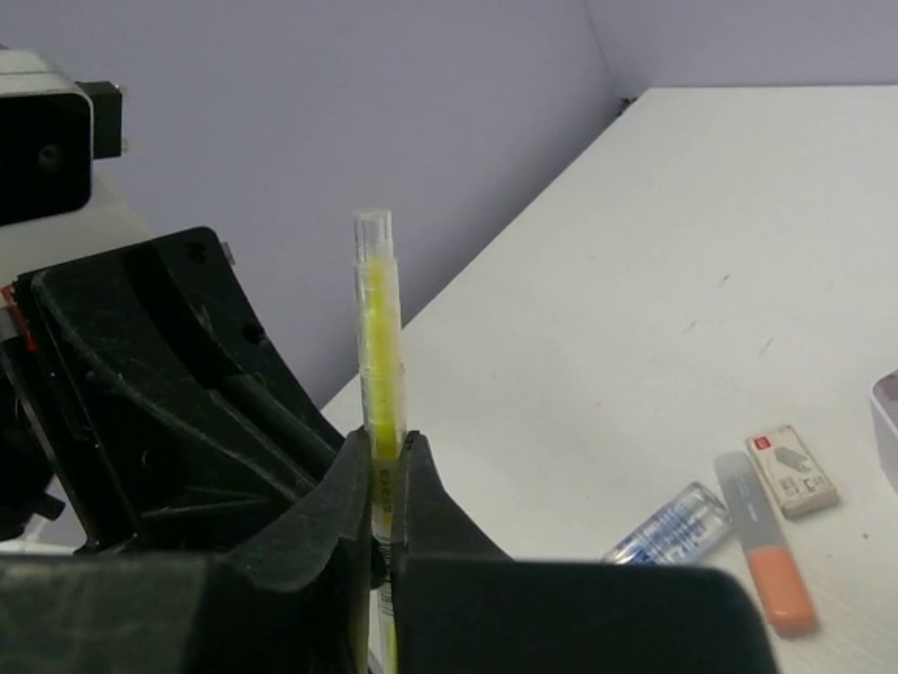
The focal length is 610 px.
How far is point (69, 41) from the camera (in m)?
0.518
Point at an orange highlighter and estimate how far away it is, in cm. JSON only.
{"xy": [784, 599], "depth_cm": 33.9}
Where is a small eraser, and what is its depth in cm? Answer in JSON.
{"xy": [795, 479], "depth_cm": 37.8}
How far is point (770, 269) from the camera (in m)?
0.507
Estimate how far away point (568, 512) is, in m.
0.464
